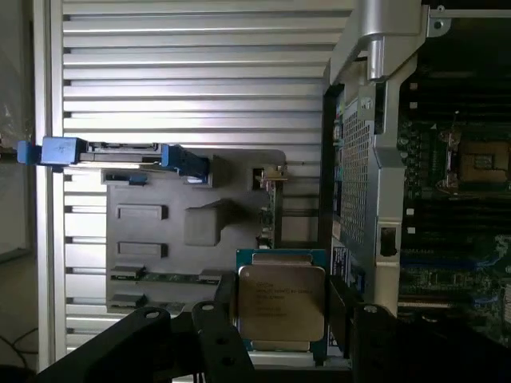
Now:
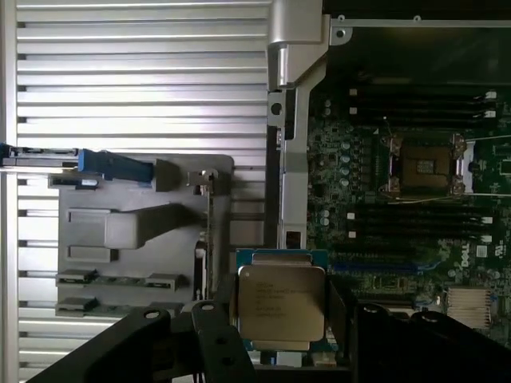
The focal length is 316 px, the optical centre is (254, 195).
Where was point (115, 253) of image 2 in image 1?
[165, 249]
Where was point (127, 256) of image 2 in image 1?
[177, 253]
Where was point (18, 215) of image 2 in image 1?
[65, 212]
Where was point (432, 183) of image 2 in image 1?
[490, 179]
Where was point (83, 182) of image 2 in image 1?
[131, 178]
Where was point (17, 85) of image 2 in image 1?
[63, 80]
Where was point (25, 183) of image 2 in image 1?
[70, 178]
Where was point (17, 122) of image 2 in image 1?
[63, 117]
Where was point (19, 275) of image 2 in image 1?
[66, 272]
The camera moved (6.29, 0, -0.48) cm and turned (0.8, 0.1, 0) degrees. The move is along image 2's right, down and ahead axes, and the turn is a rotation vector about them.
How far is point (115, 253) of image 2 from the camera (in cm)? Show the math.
Match in image 1: (165, 249)
Lens distortion: small
Without the rotation = (165, 249) rotated by (-0.8, -0.1, 0) degrees = (164, 254)
Shift in x = 164 - 115 = 49 px
Pixels from centre = 164 - 254 = -90 px
Depth = (focal length * move right - pixels from centre * move ahead) / shift = (316 * 6.29 - (-90) * (-0.48)) / 49 = (1987.64 - 43.2) / 49 = 1944.44 / 49 = 39.7 cm
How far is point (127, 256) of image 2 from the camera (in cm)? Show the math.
Match in image 1: (177, 253)
Lens distortion: small
Without the rotation = (177, 253) rotated by (-0.8, -0.1, 0) degrees = (176, 258)
Shift in x = 176 - 127 = 49 px
Pixels from centre = 176 - 254 = -78 px
Depth = (focal length * move right - pixels from centre * move ahead) / shift = (316 * 6.29 - (-78) * (-0.48)) / 49 = (1987.64 - 37.44) / 49 = 1950.2 / 49 = 39.8 cm
